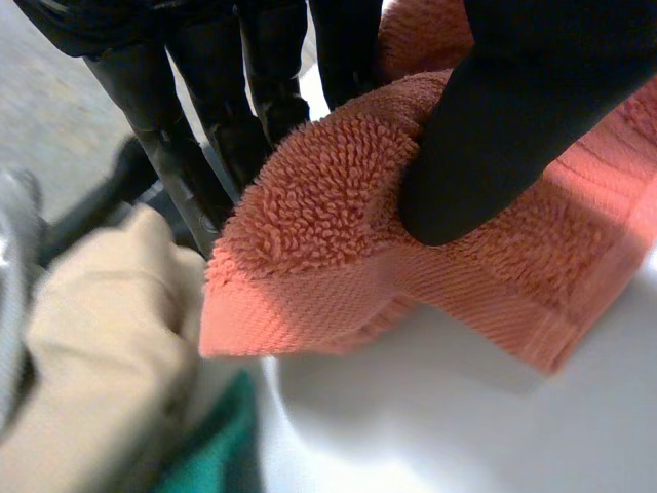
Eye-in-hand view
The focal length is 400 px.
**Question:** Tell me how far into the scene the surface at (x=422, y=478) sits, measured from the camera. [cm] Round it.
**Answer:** 12 cm

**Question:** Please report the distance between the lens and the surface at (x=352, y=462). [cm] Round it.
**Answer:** 13 cm

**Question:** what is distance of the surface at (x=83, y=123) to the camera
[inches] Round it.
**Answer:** 20 in

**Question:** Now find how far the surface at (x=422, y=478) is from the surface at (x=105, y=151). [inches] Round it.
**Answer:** 21 in

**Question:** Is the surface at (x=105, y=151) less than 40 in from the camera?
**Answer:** yes

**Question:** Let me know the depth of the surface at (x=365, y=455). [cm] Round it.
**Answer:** 13 cm

